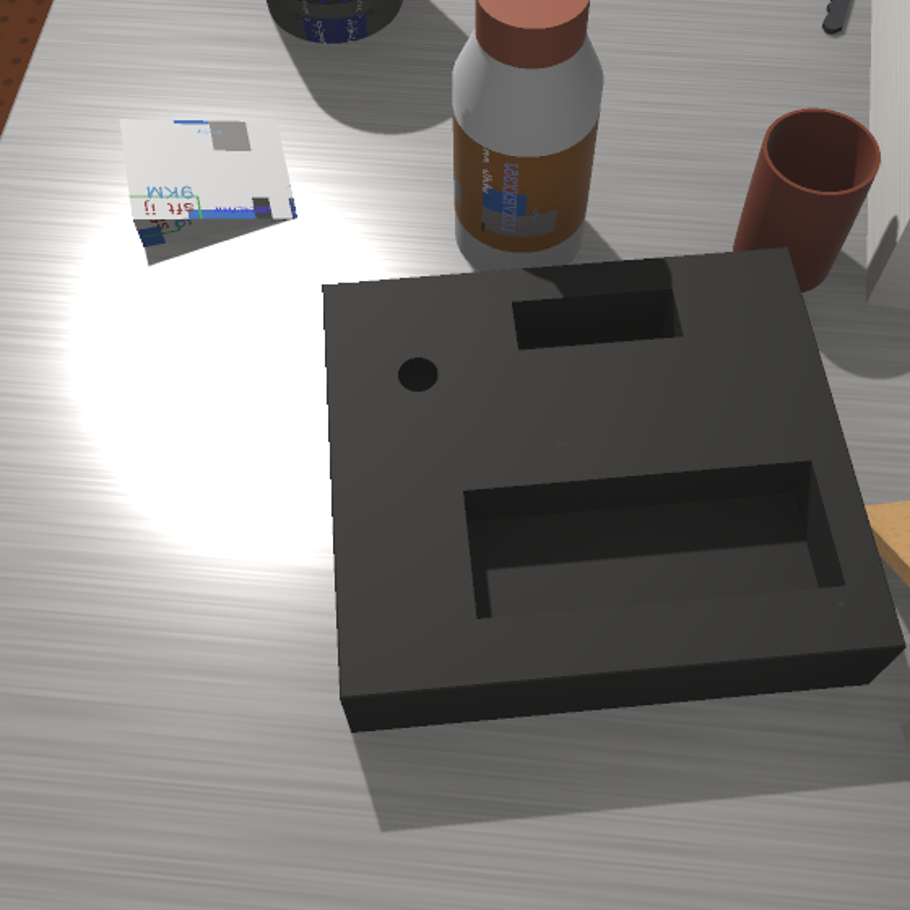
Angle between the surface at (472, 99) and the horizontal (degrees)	68
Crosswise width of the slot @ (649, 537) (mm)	36
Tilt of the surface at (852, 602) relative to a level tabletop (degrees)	0
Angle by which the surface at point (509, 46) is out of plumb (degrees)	0
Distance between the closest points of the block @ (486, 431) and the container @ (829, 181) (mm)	6
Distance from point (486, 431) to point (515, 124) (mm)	84
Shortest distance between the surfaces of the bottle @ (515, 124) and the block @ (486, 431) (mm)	17
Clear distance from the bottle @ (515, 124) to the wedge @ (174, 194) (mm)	53
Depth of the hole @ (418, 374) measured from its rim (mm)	9
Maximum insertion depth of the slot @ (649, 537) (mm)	19
